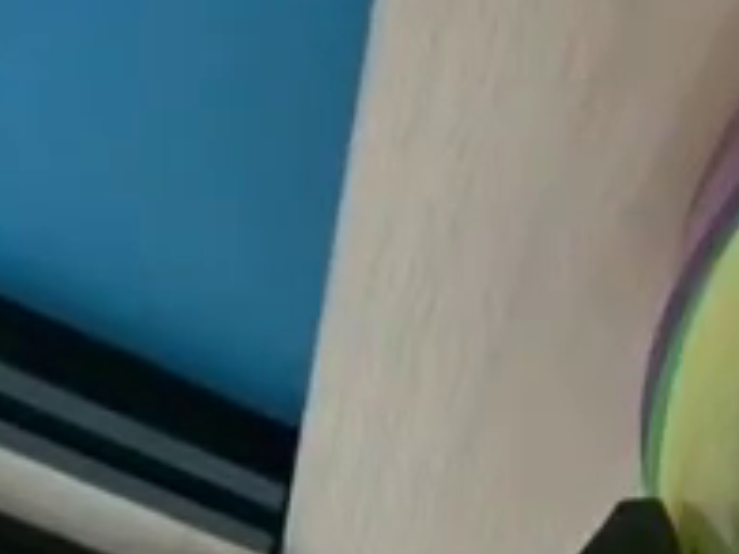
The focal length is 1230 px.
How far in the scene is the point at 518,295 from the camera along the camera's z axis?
0.602ft

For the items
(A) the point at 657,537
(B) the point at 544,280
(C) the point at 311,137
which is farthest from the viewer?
(C) the point at 311,137

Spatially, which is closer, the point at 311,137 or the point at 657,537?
the point at 657,537

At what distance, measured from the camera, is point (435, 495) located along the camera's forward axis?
203 mm

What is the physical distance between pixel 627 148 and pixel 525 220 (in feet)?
0.060

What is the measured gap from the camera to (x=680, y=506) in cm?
10.1

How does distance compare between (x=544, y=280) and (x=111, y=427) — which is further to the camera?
(x=111, y=427)

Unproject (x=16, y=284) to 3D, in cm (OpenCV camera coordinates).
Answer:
(-6.6, 0.2, 24.9)

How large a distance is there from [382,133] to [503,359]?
4.0 centimetres

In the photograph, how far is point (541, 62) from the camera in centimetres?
16.6

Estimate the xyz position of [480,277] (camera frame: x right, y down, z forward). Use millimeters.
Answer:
(17, 0, 183)

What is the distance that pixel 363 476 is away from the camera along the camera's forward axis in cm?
20.3

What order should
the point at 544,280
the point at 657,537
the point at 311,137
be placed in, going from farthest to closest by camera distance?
the point at 311,137
the point at 544,280
the point at 657,537

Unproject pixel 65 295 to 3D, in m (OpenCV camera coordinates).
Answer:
(-0.057, 0.004, 0.249)

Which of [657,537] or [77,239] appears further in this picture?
[77,239]

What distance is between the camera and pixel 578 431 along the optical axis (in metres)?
0.194

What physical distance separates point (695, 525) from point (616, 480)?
0.104 meters

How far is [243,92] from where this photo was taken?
224mm

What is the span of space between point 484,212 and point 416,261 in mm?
13

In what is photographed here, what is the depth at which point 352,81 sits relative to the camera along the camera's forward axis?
0.722 feet

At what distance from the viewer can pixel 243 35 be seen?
21.9 cm

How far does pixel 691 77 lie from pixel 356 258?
5.5cm

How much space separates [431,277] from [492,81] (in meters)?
0.032
